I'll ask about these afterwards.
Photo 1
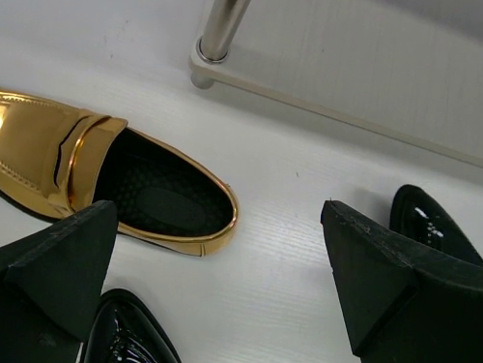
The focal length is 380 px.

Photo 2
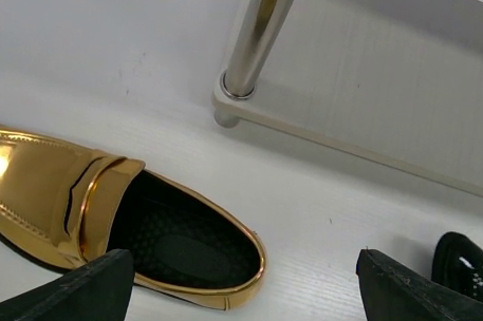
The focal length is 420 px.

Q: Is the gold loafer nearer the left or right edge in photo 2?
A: left
